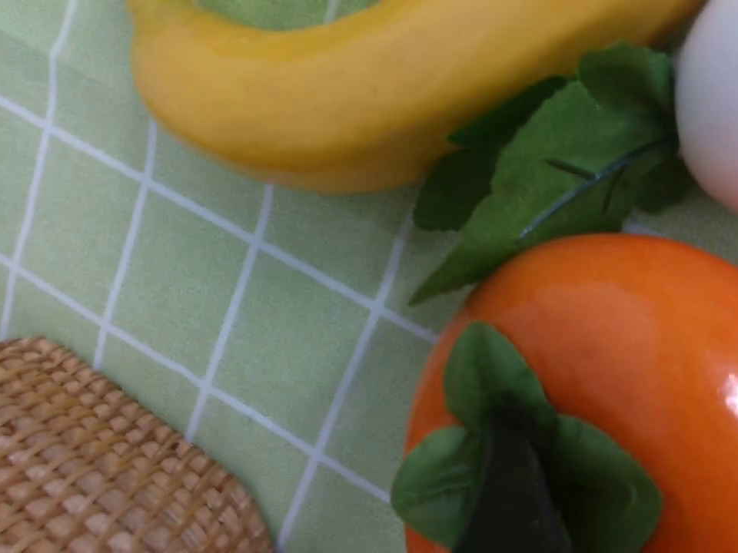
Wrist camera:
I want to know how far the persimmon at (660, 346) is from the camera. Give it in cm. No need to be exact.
9 cm

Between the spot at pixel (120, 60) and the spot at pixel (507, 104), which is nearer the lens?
The spot at pixel (507, 104)

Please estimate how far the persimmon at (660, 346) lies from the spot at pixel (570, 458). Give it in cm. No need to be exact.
2 cm

